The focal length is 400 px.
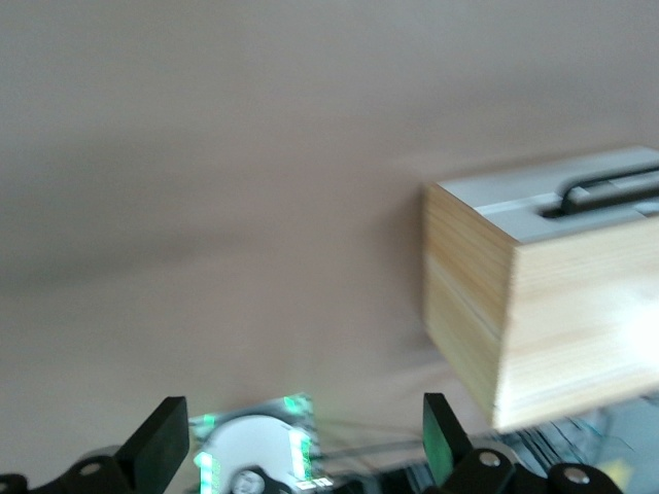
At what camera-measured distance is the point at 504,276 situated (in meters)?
0.387

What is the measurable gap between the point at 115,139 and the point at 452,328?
470 millimetres

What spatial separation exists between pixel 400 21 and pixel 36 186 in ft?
1.455

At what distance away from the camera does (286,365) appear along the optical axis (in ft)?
2.087

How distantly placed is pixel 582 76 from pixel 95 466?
637mm

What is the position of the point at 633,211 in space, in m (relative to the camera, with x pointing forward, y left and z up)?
(0.394, -0.300, 0.040)

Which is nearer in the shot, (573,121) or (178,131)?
(178,131)

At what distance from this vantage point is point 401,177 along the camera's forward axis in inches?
20.85

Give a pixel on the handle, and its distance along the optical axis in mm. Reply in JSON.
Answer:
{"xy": [616, 176], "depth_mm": 445}

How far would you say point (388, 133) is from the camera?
498mm

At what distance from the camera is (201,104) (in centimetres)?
43.6

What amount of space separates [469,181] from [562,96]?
0.167 m

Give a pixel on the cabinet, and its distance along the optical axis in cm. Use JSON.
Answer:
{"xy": [535, 329], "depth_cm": 41.3}

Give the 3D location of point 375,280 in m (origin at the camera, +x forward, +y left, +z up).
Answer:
(0.597, -0.063, -0.043)

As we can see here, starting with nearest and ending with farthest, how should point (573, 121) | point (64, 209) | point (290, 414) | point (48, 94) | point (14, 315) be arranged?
point (48, 94) → point (64, 209) → point (14, 315) → point (573, 121) → point (290, 414)

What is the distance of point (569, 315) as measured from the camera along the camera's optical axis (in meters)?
0.415

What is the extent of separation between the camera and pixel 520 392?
0.454 meters

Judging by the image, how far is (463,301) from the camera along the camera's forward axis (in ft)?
1.594
